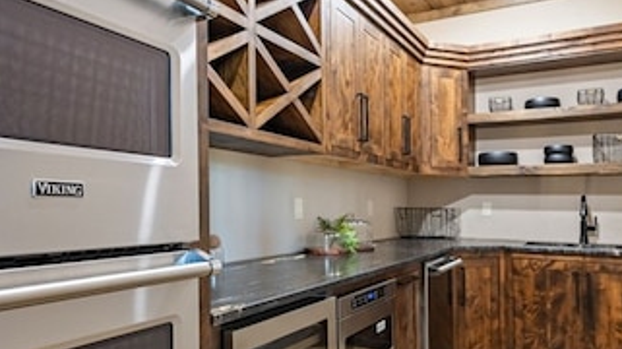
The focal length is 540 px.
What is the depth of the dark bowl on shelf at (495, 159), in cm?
425.8
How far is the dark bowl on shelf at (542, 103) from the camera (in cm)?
409.4
